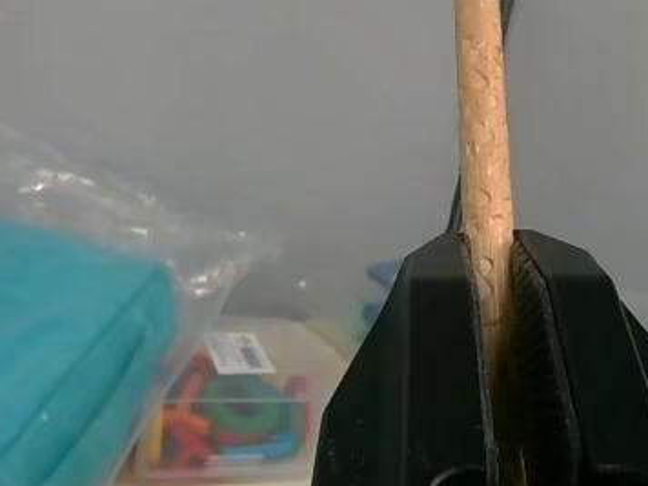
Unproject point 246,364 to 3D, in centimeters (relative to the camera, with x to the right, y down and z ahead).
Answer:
(-4.4, 7.1, 43.5)

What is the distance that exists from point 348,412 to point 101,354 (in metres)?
0.30

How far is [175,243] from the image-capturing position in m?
0.45

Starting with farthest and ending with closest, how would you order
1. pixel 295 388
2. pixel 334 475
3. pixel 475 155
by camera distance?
pixel 295 388, pixel 475 155, pixel 334 475

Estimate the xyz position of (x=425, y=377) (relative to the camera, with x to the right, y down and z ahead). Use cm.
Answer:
(0.9, 1.2, 6.4)

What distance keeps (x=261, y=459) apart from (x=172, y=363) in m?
0.07

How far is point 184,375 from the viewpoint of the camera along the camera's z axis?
0.42 meters

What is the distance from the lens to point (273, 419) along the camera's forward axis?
1.374 feet

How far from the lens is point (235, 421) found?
409mm

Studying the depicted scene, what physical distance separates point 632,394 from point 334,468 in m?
0.03

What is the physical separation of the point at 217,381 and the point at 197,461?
43 millimetres

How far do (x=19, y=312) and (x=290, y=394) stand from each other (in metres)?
0.15

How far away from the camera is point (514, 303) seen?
0.09m

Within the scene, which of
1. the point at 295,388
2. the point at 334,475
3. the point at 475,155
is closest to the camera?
the point at 334,475

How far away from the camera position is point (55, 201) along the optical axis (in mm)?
450

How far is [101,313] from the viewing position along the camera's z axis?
359 millimetres

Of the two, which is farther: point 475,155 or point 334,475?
point 475,155

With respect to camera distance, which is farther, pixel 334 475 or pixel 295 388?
pixel 295 388

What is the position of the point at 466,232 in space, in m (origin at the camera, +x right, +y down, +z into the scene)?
(0.018, -0.001, 0.091)

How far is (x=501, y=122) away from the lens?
9.1cm

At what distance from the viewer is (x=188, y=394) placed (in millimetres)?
407

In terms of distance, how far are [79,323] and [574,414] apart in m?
0.32
